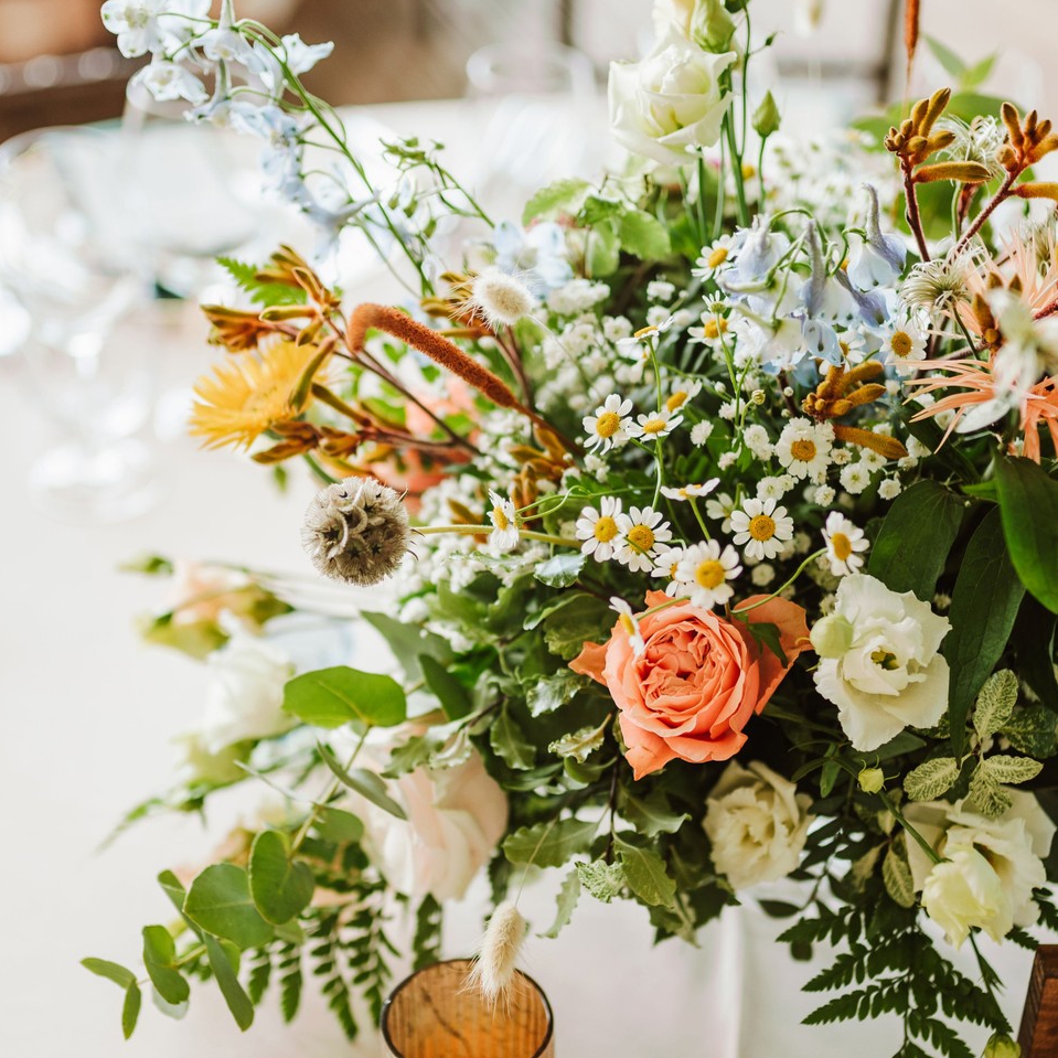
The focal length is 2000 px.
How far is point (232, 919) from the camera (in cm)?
65.8
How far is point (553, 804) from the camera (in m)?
0.676
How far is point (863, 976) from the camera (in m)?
0.638
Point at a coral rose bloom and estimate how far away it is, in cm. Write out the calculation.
Location: (691, 679)
Edge pixels: (619, 708), (805, 630)
Apparent size = √((805 - 619)² + (708 - 630)²) = 202 px
Physical size ≈ 5.9 cm
Depth = focal length × physical size / apparent size = 2000 × 5.9 / 202 = 58.4 cm
